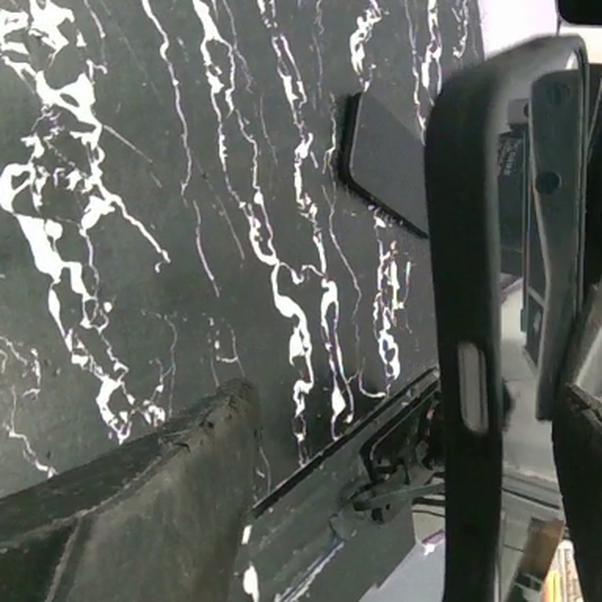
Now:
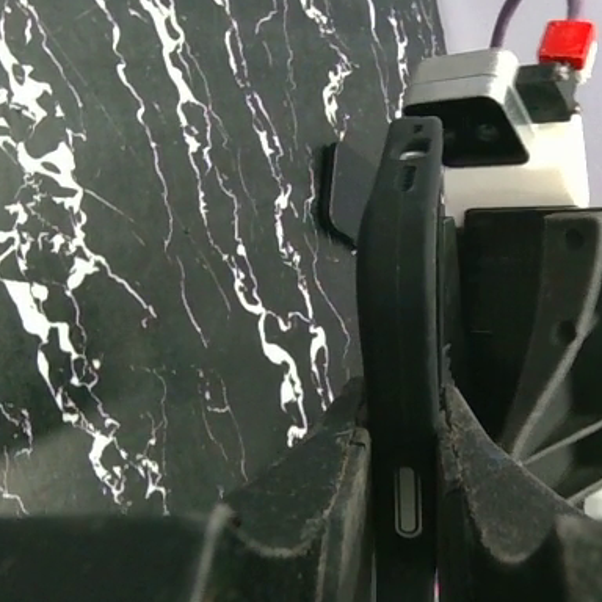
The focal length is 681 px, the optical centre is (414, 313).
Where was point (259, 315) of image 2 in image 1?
[272, 266]
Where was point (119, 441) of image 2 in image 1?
[127, 386]
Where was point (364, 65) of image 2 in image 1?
[394, 12]
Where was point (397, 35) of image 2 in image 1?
out of view
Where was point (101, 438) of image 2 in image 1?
[109, 382]
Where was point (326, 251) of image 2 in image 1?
[344, 205]
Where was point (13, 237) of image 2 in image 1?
[28, 171]
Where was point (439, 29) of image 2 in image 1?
out of view
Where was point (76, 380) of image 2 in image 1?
[86, 322]
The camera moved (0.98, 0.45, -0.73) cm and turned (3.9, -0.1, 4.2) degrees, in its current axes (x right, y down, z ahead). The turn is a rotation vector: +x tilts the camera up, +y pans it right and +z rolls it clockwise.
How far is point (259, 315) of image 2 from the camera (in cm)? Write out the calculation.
Match in image 1: (272, 266)
Lens distortion: small
Corrected for the turn = (272, 266) rotated by (-3.9, 0.1, -4.2) degrees = (272, 323)
Disparity in x = 272 − 259 = 13 px
Pixels from centre = 272 − 414 = -142 px
Depth = (focal length × move right − pixels from centre × move ahead) / disparity = (681 × 0.98 − (-142) × (-0.73)) / 13 = (667.38 − 103.66) / 13 = 563.72 / 13 = 43.4 cm
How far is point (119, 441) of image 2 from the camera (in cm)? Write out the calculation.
Match in image 1: (127, 386)
Lens distortion: small
Corrected for the turn = (127, 386) rotated by (-3.9, 0.1, -4.2) degrees = (133, 454)
Disparity in x = 133 − 119 = 14 px
Pixels from centre = 133 − 414 = -281 px
Depth = (focal length × move right − pixels from centre × move ahead) / disparity = (681 × 0.98 − (-281) × (-0.73)) / 14 = (667.38 − 205.13) / 14 = 462.25 / 14 = 33.0 cm
